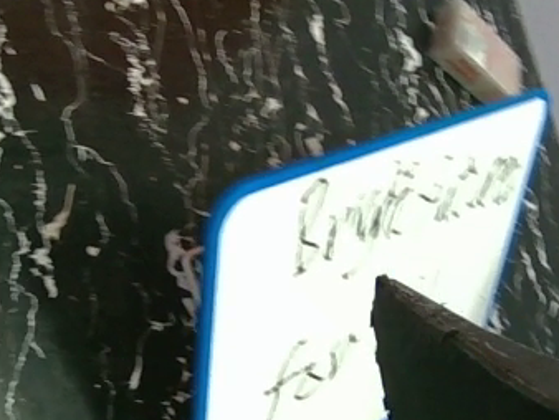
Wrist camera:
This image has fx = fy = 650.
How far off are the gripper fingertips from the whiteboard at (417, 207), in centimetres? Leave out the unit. 23.4
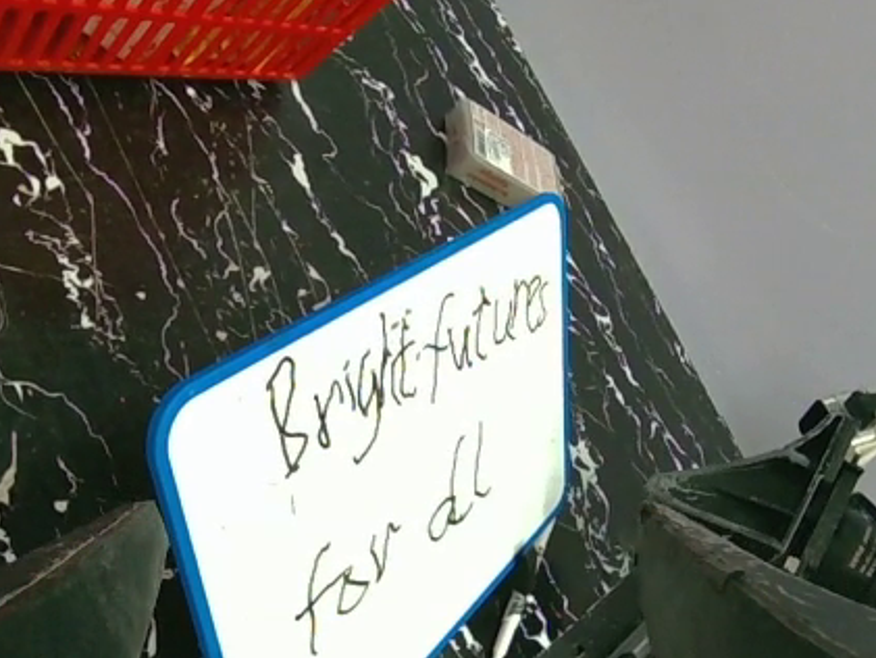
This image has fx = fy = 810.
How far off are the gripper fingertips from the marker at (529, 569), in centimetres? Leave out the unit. 40.8
